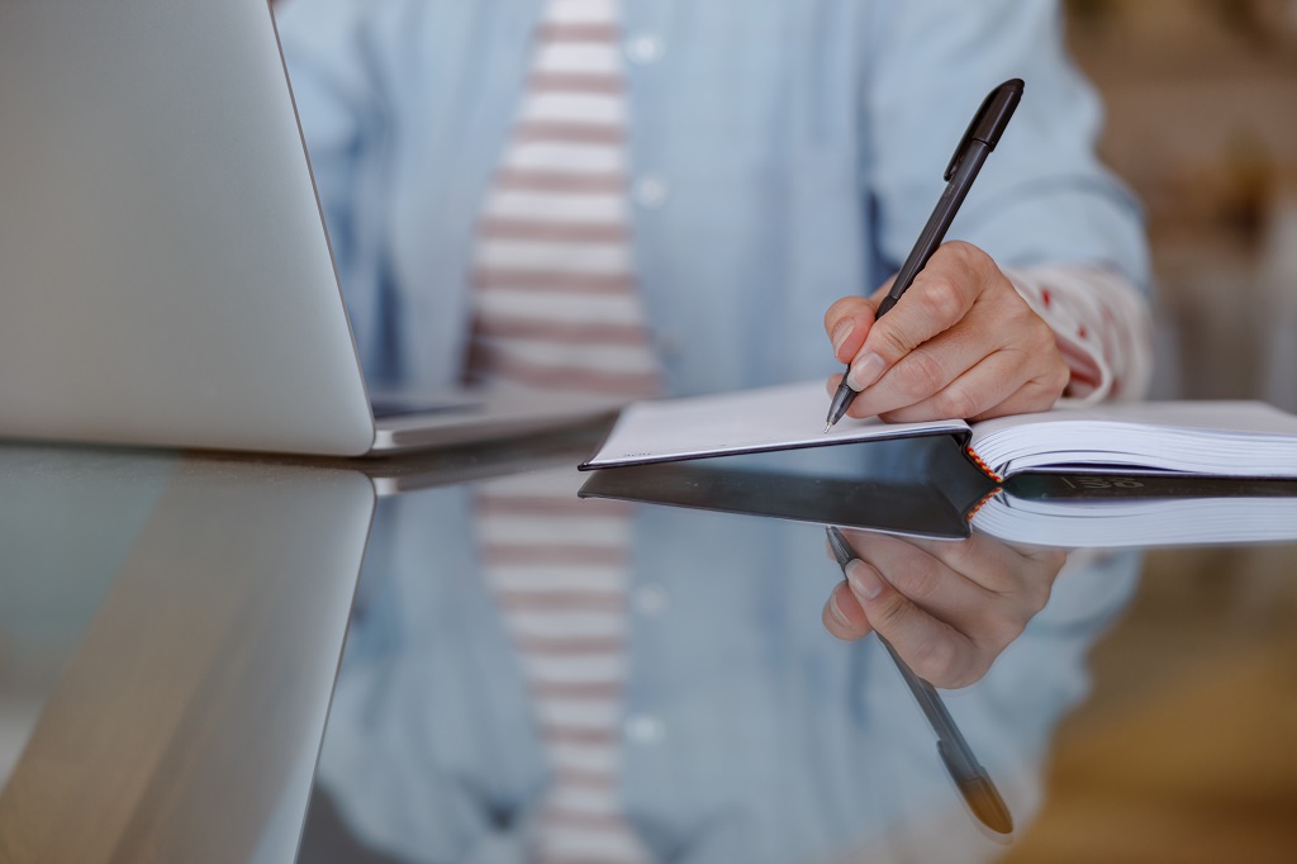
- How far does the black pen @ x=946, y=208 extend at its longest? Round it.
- Approximately 14 centimeters.
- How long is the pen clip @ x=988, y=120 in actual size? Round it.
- Approximately 4 centimeters.
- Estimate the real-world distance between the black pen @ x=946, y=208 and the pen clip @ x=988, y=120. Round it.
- Approximately 3 centimeters.
